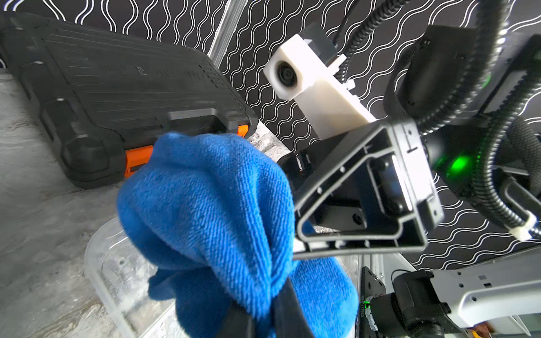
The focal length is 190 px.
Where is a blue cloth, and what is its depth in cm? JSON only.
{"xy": [205, 204], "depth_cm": 7.5}
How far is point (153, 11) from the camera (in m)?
0.472
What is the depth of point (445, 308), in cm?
29.3
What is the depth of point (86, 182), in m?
0.236
